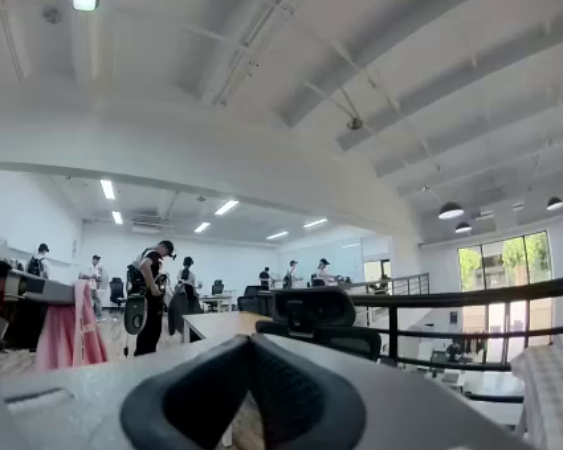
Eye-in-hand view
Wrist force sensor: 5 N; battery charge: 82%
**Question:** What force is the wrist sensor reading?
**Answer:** The wrist force sensor reads 5 N.

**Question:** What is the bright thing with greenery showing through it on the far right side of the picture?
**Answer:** A large window

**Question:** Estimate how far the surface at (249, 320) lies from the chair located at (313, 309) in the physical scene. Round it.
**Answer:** Around 1.4 metres.

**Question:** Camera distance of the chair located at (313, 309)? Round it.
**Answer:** Around 0.7 metres.

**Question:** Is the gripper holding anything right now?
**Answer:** No, the gripper doesn't appear to be holding anything.

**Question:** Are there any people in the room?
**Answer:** Yes, several people

